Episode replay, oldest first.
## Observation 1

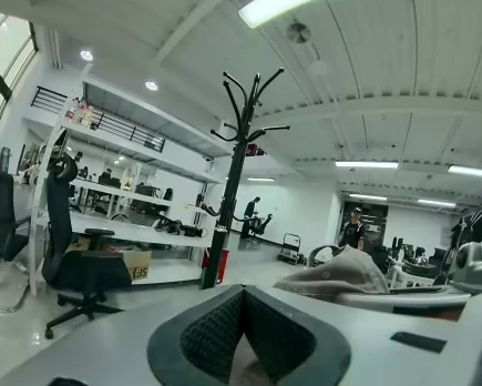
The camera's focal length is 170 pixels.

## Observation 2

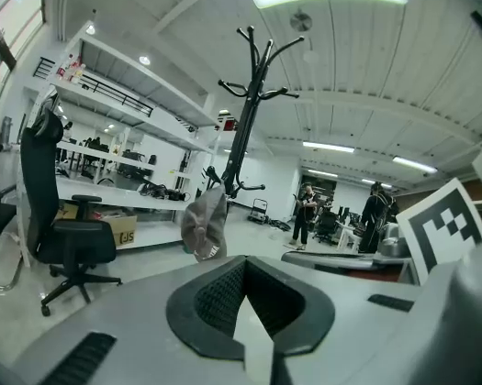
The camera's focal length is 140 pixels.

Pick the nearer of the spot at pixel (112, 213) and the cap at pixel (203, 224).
cap at pixel (203, 224)

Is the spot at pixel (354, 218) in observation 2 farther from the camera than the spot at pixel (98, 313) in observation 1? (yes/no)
yes

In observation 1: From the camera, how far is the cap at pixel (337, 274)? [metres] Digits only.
0.13

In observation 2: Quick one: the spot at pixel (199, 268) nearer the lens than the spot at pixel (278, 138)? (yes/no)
yes

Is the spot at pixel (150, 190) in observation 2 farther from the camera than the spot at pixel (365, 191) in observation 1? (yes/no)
no

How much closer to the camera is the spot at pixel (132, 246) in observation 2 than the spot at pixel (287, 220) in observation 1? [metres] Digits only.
3.68

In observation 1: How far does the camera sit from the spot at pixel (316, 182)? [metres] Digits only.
4.66

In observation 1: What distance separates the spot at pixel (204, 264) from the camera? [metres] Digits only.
2.17

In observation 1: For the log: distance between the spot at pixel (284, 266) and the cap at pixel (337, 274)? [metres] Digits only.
4.06

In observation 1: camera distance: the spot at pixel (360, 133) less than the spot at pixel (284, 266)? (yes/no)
yes

